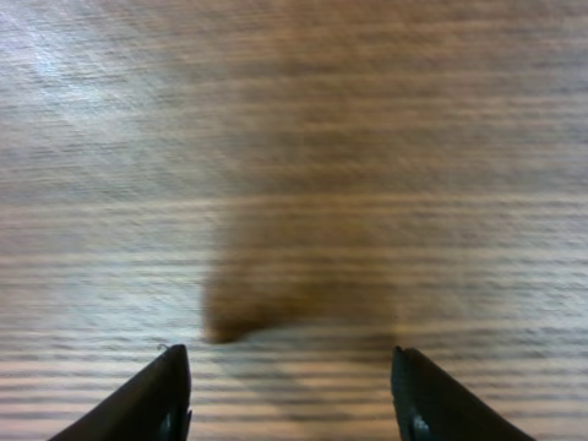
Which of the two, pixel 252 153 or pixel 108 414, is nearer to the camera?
pixel 108 414

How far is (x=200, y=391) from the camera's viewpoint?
111 mm

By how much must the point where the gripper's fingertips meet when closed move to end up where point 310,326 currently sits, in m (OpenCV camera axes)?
(0.003, -0.008, 0.005)

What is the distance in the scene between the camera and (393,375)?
0.094 metres

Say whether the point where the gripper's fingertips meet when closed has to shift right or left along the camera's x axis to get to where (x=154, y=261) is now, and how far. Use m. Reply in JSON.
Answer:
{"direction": "left", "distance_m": 0.035}

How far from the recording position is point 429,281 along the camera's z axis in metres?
0.092

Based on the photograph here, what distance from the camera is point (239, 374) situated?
0.108m

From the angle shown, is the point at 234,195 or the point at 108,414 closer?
the point at 108,414

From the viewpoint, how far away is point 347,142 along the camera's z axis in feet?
0.274

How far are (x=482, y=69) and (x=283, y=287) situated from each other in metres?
0.063

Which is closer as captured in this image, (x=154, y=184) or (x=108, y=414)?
(x=108, y=414)

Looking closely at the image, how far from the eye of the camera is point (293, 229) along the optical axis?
0.091 meters

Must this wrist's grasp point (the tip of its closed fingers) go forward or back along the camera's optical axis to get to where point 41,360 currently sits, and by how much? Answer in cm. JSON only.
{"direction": "forward", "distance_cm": 1.9}

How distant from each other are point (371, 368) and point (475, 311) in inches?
1.17

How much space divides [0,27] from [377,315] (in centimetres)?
10.4

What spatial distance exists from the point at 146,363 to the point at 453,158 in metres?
0.095

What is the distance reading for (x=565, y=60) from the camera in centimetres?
7.3

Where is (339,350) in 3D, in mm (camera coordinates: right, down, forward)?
(12, 33, 101)

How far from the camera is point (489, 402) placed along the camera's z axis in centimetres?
10.2

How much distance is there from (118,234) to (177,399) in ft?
0.135

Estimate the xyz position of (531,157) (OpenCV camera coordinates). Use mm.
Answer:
(49, -13, 80)

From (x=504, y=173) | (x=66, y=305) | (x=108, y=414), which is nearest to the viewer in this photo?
(x=108, y=414)

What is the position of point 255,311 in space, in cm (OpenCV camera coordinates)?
(-1.0, 2.3, 10.0)

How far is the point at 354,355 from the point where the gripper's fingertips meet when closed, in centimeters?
1.6

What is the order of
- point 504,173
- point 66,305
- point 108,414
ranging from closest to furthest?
point 108,414, point 504,173, point 66,305

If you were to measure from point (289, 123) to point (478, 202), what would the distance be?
4.4 cm

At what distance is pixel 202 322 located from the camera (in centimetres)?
10.3
